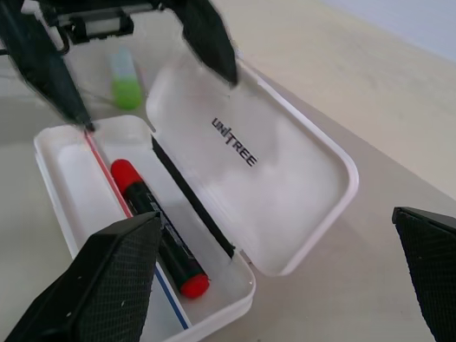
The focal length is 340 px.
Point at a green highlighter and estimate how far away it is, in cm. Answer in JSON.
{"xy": [125, 86], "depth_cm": 34.0}
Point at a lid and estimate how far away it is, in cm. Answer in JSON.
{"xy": [273, 181], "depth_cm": 20.3}
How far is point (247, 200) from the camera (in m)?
0.216
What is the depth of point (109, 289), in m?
0.066
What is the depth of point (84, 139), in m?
0.279
